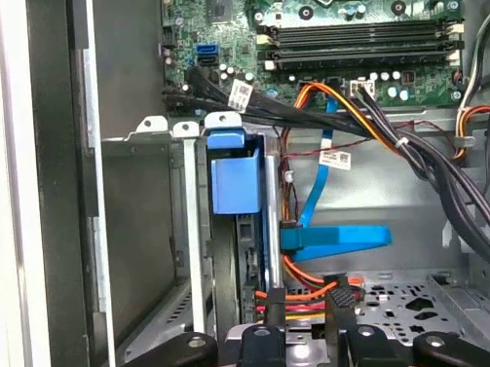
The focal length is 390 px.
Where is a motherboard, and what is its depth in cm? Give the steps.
Pixel: (278, 4)
Edges: (163, 13), (461, 13)
Size in the image = 461 - 163 = 298 px
Actual size ≈ 24.5 cm
Depth = focal length * actual size / size in the image = 390 * 24.5 / 298 = 32.1 cm
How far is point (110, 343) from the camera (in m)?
0.179
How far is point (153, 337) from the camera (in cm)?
21.7
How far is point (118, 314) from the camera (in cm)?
21.9
